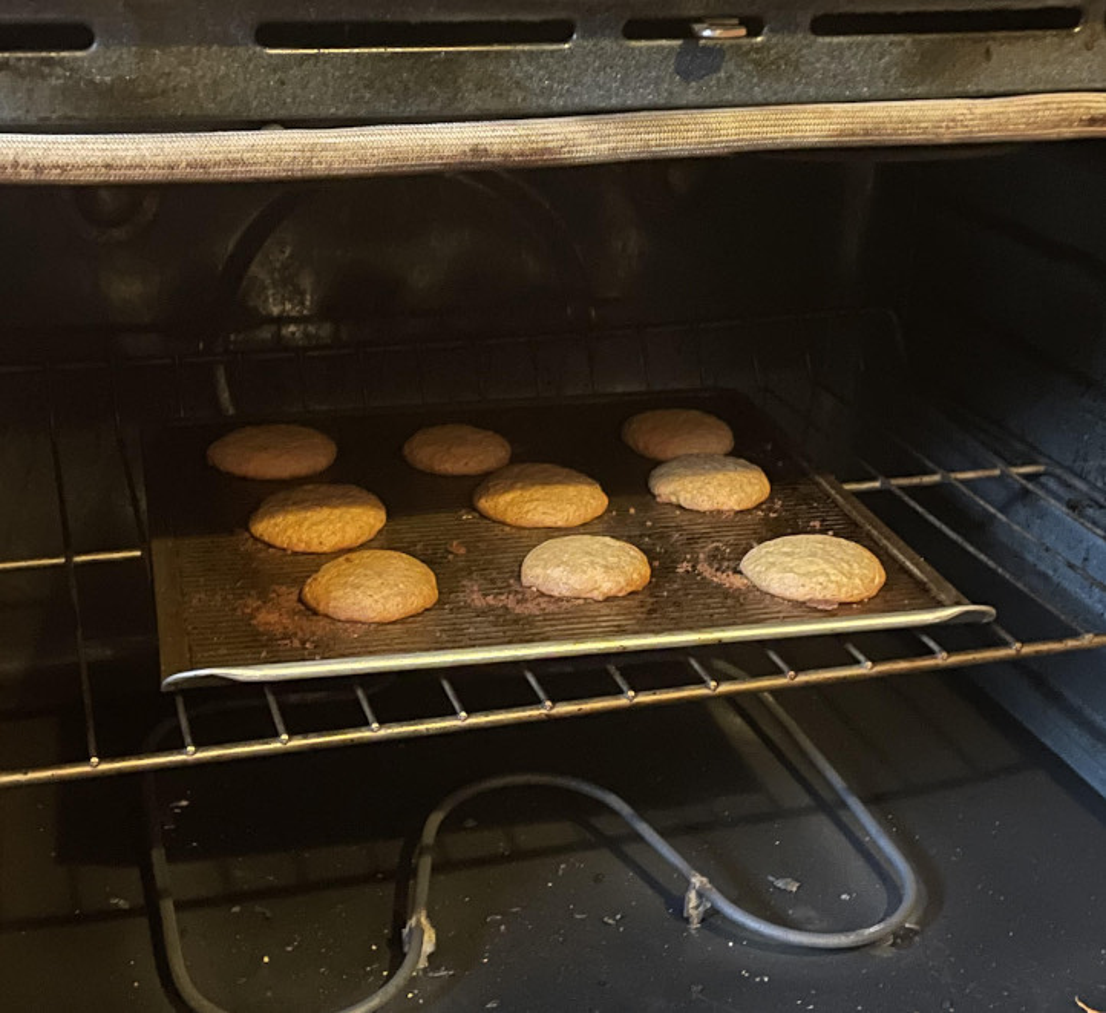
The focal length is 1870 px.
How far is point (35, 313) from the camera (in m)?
0.986
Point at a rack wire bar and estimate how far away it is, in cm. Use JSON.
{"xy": [72, 578], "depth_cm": 92.5}
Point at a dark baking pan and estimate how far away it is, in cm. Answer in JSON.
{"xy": [483, 558], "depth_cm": 94.3}
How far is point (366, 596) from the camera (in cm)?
87.7
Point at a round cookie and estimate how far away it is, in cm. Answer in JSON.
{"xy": [814, 569], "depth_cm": 90.2}
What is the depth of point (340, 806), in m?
0.975
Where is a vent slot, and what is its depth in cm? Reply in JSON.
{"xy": [411, 34], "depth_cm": 72.4}
